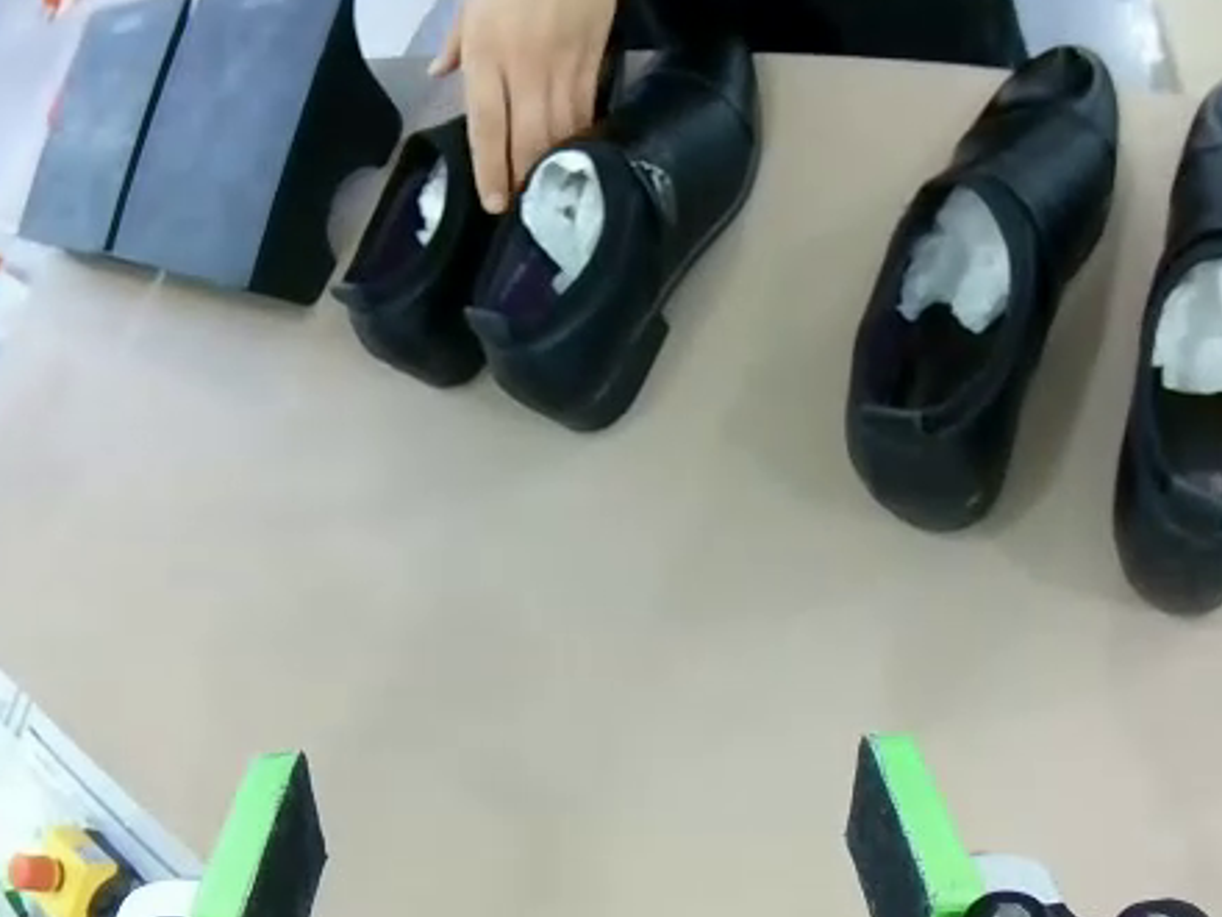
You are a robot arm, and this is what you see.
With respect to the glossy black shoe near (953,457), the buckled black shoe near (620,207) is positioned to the left in the frame.
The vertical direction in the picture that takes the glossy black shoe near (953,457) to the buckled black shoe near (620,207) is up.
